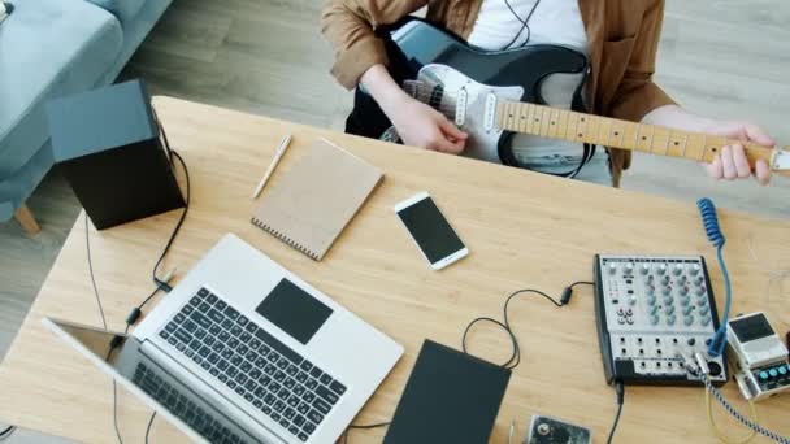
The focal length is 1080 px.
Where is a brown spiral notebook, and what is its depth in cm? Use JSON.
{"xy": [317, 199], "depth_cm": 185.0}
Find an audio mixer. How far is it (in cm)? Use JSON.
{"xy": [655, 318], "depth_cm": 171.8}
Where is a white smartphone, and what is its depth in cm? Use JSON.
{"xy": [430, 231], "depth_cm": 183.4}
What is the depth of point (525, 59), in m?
1.97
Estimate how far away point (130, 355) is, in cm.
166.3
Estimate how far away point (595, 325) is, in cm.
176.3
